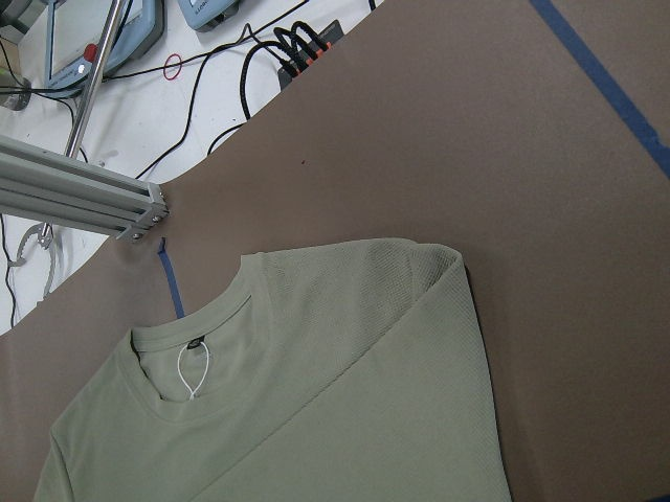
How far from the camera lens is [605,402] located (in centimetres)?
27.8

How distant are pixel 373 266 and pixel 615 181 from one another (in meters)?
0.169

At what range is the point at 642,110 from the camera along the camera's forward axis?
293 mm

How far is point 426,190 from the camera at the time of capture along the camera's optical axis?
35.9 cm

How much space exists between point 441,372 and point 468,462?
57 mm

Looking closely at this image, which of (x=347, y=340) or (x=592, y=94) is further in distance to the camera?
(x=347, y=340)

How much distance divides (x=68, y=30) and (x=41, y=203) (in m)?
0.591

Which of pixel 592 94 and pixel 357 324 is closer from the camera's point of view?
pixel 592 94

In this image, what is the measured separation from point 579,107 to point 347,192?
17.7 centimetres

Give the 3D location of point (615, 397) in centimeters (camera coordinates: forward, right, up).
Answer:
(27.6, 15.9, -8.5)

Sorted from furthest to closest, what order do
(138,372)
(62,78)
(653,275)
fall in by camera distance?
(62,78) > (138,372) > (653,275)

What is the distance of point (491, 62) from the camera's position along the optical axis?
34.9 centimetres

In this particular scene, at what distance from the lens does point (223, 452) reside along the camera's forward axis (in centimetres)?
41.7

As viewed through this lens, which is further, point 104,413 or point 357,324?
point 104,413

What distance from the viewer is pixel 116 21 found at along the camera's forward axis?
70.9 centimetres

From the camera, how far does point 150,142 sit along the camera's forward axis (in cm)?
71.8

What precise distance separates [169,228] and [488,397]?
0.351 metres

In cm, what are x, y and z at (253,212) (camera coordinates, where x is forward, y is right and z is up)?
(44.6, -7.6, 3.4)

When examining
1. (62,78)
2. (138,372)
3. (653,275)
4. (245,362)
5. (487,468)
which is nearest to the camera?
(653,275)

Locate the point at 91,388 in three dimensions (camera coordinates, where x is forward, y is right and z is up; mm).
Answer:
(527, -267, -152)

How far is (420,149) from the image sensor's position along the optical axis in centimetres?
36.8

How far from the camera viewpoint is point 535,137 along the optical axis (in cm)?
32.4

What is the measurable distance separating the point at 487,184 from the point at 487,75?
0.082 meters
